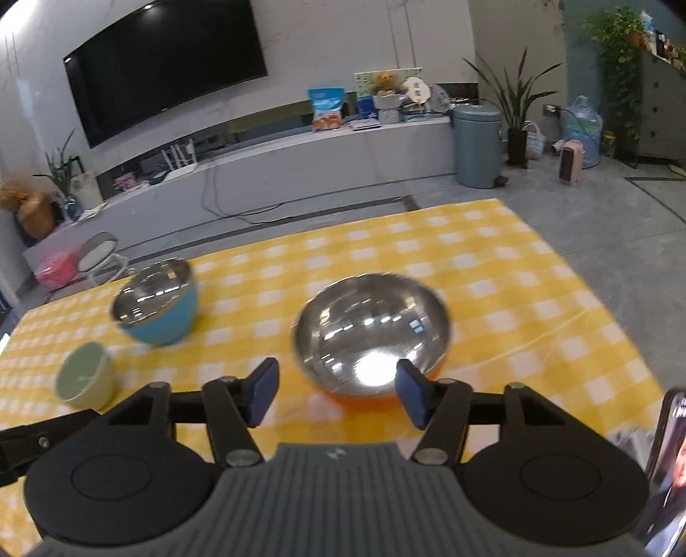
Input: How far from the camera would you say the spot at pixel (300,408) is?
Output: 0.27 m
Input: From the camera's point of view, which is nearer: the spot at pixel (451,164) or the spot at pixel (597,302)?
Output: The spot at pixel (597,302)
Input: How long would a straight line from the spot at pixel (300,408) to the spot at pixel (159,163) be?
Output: 1.85 m
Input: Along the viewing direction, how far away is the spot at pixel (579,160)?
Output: 1.22 m
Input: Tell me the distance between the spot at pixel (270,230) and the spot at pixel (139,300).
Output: 1.06 m
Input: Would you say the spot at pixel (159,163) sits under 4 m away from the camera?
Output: Yes
